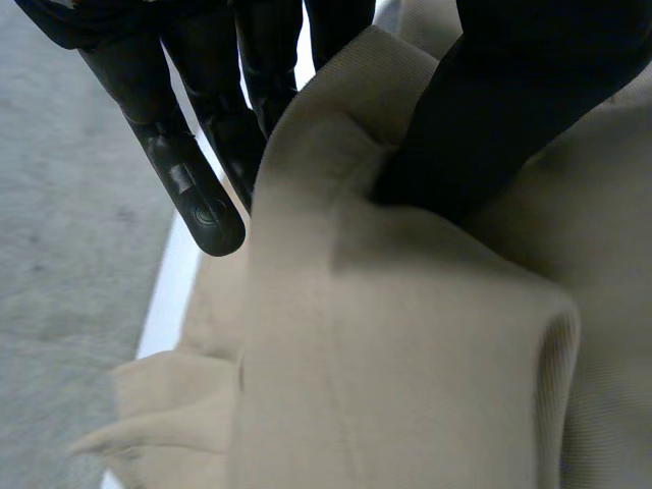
Guess how far the point at x=40, y=88 is from the lens. (Unit: mm) A rough figure will do. Digits only.
583

Along the viewing direction, how far away is the point at x=109, y=203 in mm? A rough figure will do. Digits only.
606

please estimate depth for the point at x=19, y=46
(Unit: mm) A rough figure will do. Digits only.
579

Looking at this photo, is the point at x=2, y=345 or the point at x=73, y=216 farther from where the picture was taken?
point at x=73, y=216

Estimate the real-world distance between the point at x=73, y=216 and the point at x=137, y=339. (Unit: mm) A rough figure will do. Digits only.
199

